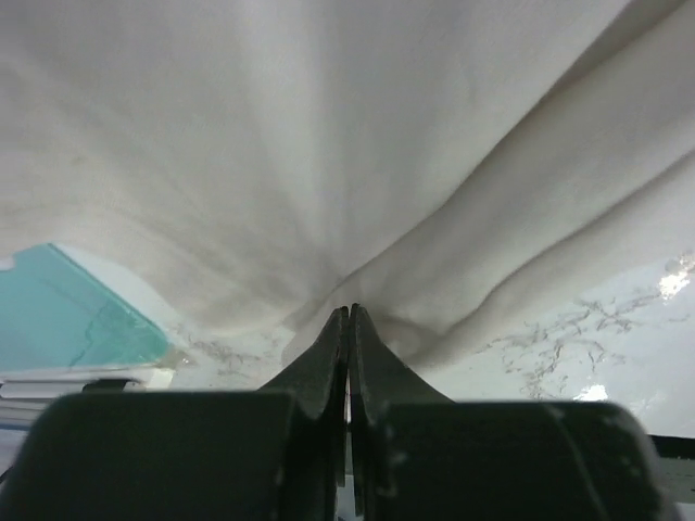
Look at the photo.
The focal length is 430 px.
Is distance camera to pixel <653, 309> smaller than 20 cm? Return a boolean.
True
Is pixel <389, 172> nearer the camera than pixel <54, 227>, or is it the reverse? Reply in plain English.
Pixel <389, 172> is closer to the camera.
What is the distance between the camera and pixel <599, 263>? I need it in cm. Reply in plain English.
The depth is 13.5 cm.
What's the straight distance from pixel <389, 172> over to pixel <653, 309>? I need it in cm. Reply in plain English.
Just about 11.8 cm.
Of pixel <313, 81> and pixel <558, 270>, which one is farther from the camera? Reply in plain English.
Pixel <558, 270> is the more distant one.
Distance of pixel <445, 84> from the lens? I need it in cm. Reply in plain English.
It's 9.5 cm away.
